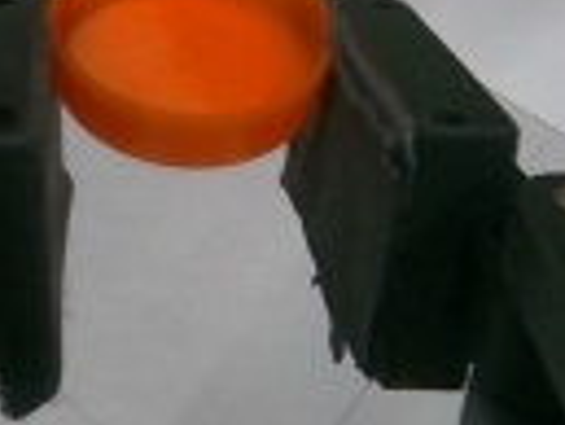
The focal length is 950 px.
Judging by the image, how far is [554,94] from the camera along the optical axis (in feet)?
0.671

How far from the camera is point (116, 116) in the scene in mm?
101

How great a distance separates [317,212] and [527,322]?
3.4 cm

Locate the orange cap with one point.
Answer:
(190, 46)

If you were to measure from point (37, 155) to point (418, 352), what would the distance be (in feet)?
0.135

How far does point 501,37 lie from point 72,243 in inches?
3.99

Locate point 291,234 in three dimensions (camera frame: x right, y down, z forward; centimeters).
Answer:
(0.1, 0.4, 18.3)

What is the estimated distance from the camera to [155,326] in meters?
0.171

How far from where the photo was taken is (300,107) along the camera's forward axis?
0.339ft

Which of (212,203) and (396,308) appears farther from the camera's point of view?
(212,203)

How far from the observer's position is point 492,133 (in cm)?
8.7

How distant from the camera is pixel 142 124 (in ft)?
0.328

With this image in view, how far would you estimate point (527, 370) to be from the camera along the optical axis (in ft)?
0.278

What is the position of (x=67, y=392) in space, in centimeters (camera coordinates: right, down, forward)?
(-3.7, 3.1, 16.3)

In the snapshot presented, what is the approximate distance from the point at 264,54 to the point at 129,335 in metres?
0.077

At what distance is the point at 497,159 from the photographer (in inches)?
3.46
